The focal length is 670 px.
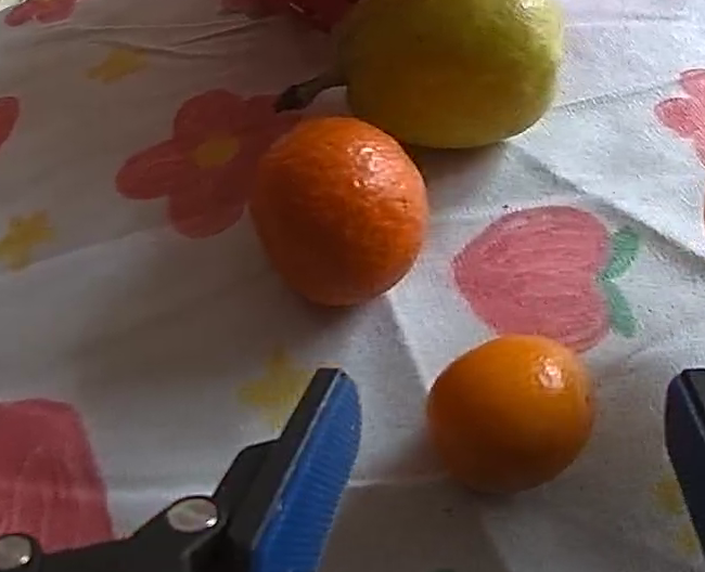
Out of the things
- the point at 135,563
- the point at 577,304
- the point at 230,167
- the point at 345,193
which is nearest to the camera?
the point at 135,563

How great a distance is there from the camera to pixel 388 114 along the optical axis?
0.18 meters

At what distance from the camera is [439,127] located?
0.18 meters

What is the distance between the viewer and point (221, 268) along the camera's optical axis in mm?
189

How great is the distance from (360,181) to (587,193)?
3.14 inches

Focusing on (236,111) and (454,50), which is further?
(236,111)

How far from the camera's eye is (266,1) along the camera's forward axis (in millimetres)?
264

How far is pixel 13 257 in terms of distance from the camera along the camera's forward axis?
0.20 metres

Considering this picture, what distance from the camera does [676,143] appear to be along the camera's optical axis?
195 mm

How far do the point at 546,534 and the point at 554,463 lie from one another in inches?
0.84

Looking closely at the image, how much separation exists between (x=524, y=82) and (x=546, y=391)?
0.09 metres

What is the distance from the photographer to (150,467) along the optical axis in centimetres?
15.7

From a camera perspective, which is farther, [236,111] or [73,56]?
[73,56]

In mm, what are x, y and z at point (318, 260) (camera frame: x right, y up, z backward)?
(-8, 6, -149)

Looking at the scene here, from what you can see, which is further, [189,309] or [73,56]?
[73,56]

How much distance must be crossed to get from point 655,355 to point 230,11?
0.722ft

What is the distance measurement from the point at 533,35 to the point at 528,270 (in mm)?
64

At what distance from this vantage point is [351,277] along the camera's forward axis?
15.2 cm

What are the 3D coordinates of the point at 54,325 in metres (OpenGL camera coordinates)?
(-0.090, -0.013, -0.185)

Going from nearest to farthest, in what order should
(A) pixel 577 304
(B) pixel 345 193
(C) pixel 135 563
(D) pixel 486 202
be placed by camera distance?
(C) pixel 135 563, (B) pixel 345 193, (A) pixel 577 304, (D) pixel 486 202

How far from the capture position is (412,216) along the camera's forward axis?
152 mm

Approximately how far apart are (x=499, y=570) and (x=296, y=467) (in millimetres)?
64

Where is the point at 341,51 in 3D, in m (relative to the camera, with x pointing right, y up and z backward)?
(-0.005, 0.066, -0.182)
